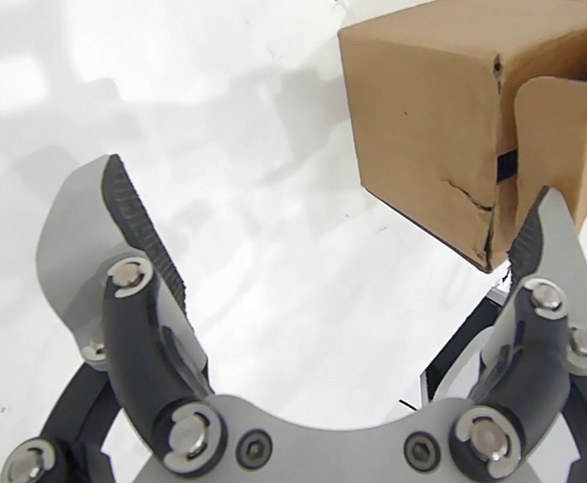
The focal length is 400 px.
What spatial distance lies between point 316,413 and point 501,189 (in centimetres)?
22.2

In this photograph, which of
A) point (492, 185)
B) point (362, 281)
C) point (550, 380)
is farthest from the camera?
point (362, 281)

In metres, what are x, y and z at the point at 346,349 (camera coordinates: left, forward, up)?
(-0.035, 0.272, -0.071)

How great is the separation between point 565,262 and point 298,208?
0.12 meters

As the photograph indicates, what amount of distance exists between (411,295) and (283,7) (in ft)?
0.68

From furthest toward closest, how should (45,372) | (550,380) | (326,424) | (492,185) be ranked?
(326,424)
(45,372)
(492,185)
(550,380)

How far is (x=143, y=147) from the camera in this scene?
14.4cm

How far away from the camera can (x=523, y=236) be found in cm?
10.5

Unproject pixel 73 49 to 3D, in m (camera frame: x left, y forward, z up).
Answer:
(0.067, 0.117, 0.058)

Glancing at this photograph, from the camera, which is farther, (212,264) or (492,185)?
(212,264)

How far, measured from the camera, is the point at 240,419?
68mm

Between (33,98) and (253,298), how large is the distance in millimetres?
128

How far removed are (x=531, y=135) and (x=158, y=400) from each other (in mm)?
117

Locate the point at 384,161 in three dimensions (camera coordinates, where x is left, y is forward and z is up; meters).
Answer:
(-0.040, 0.170, 0.035)

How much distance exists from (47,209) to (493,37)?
15.9 centimetres

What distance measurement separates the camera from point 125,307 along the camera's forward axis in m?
0.09

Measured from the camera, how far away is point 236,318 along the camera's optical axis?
0.689 ft

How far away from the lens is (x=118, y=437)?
21.5cm

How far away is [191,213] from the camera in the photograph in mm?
167

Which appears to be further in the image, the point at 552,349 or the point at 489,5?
the point at 489,5

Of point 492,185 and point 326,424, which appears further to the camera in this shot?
point 326,424

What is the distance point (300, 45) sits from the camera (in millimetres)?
147

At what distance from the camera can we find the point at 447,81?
116mm
